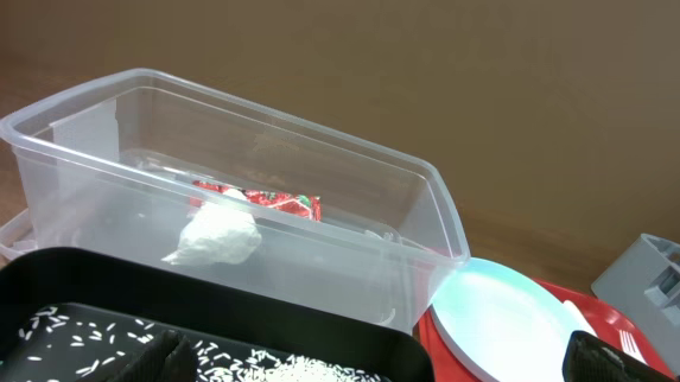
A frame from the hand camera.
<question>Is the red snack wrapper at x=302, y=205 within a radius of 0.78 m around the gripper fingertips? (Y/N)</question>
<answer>Y</answer>
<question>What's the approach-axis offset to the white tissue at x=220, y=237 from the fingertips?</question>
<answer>Approx. 6.0 in.</answer>
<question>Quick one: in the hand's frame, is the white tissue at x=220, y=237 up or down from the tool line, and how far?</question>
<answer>Down 2.2 in.</answer>
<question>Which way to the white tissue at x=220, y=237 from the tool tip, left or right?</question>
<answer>Left!</answer>
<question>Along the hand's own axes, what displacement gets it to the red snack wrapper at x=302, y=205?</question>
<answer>Left 3.4 in, down 4.1 in, forward 12.2 in.</answer>
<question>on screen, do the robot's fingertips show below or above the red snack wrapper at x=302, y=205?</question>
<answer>Below.</answer>
